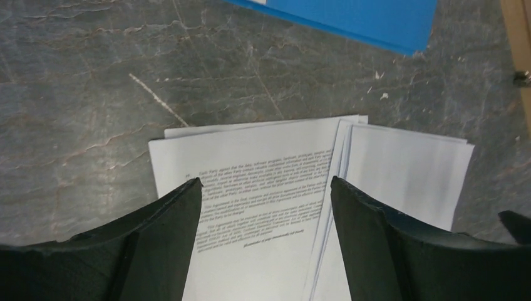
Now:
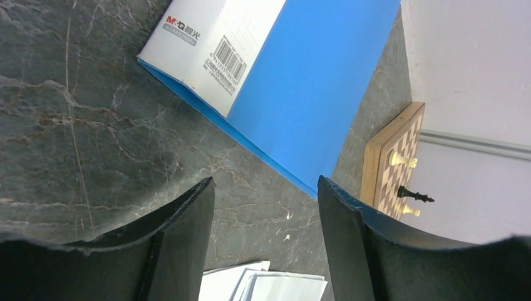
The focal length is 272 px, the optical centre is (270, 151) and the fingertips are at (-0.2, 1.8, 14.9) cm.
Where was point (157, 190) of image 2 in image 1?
[245, 65]
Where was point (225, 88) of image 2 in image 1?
out of view
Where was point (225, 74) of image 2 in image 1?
out of view
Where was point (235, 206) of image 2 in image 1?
[310, 71]
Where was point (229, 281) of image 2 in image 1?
[327, 131]
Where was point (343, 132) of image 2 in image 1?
out of view
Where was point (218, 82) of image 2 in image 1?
out of view
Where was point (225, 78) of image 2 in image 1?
out of view
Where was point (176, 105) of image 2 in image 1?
[236, 10]
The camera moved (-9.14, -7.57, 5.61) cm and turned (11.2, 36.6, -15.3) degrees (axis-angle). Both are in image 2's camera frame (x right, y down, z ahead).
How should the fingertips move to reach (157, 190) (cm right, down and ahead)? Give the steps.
Same point in image 1: (245, 65)
Lens distortion: small
Corrected for the turn = (245, 65) rotated by (-11.2, -36.6, 15.3) degrees = (63, 74)
Parallax in y = 74 - 190 = -116 px
Pixels from centre = 74 - 151 = -77 px
Depth = (focal length · move down - pixels from centre · move ahead) / parallax = (272 · (-7.57) - (-77) · 5.61) / (-116) = (-2059.04 - (-431.97)) / (-116) = -1627.07 / (-116) = 14.0 cm
Right of the camera = (x - centre x) · depth / focal length = (157 - 270) · 14.0 / 272 = -5.8 cm
Down from the camera = (y - centre y) · depth / focal length = (190 - 151) · 14.0 / 272 = 2.0 cm
Offset = (right, down, depth) - fingertips = (-5.8, 2.0, 14.0) - (-0.2, 1.8, 14.9) = (-5.6, 0.2, -0.9) cm
Between the fingers? no
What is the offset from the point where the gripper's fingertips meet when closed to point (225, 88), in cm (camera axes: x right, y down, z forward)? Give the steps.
Same point in image 1: out of view, so can't triangulate
Depth by eye ≈ 13.9 cm
Right of the camera = (x - centre x) · depth / focal length = (225 - 270) · 13.9 / 272 = -2.3 cm
Down from the camera = (y - centre y) · depth / focal length = (88 - 151) · 13.9 / 272 = -3.2 cm
Offset = (right, down, depth) - fingertips = (-2.3, -3.2, 13.9) - (-0.2, 1.8, 14.9) = (-2.1, -5.0, -1.0) cm
Between the fingers? no
